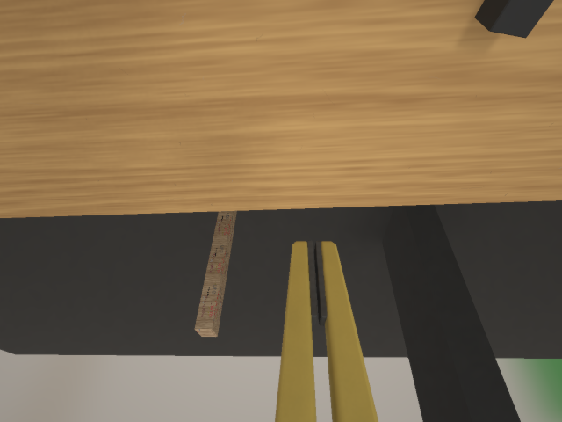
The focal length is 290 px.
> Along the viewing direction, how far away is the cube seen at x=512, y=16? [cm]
Its depth is about 12.9 cm.
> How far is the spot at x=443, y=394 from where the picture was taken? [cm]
The spot at x=443, y=394 sits about 103.0 cm away.
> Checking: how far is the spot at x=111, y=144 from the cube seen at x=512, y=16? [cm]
About 24.2 cm, straight-line.
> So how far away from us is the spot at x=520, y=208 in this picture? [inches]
I'd say 60.1 in.
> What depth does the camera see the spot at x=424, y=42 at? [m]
It's 0.155 m away.
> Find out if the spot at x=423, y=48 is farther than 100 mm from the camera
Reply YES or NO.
YES
